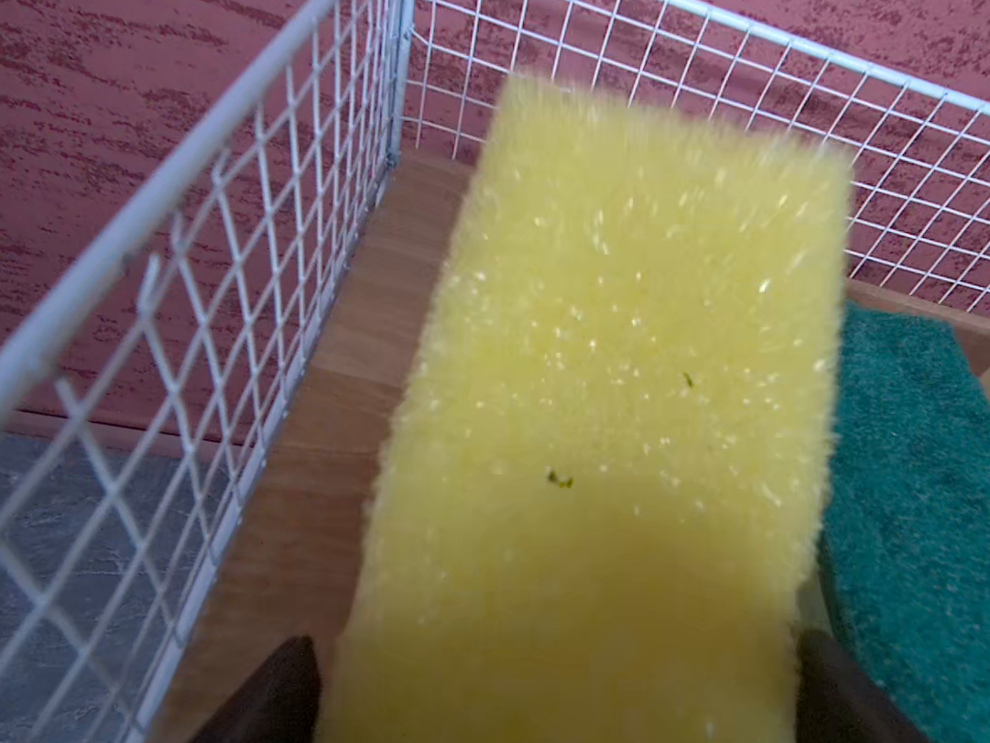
The green sponge @ x=945, y=531 sits, compared with the yellow sponge @ x=622, y=359, to the right in the photo.
Looking at the image, the green sponge @ x=945, y=531 is positioned relative to the yellow sponge @ x=622, y=359 in this vertical direction: down.
